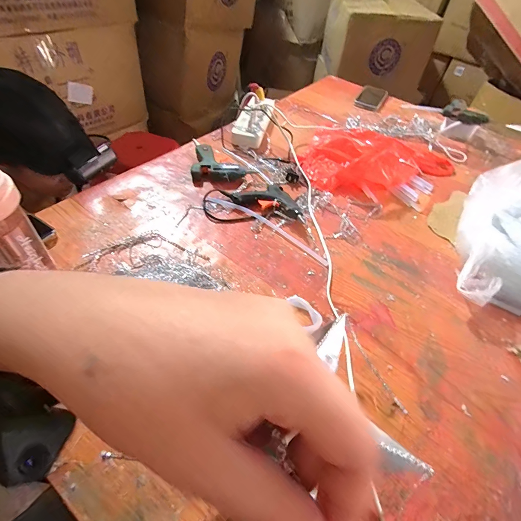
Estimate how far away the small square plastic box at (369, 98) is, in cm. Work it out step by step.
Edge pixels: (358, 94), (384, 102)
Real span ≈ 8.4 cm
Span in pixels = √((384 − 358)² + (102 − 94)²) = 27 px
Focal length ≈ 310 px
Depth = focal length × real span / span in pixels = 310 × 8.4 / 27 = 96.4 cm
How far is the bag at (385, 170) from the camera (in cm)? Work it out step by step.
Edge pixels: (307, 147), (450, 176)
Real span ≈ 33.4 cm
Span in pixels = √((450 − 307)² + (176 − 147)²) = 146 px
Depth = focal length × real span / span in pixels = 310 × 33.4 / 146 = 70.9 cm
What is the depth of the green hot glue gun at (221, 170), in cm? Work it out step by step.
Edge pixels: (190, 171), (247, 171)
Real span ≈ 12.2 cm
Span in pixels = 247 − 190 = 57 px
Depth = focal length × real span / span in pixels = 310 × 12.2 / 57 = 66.4 cm
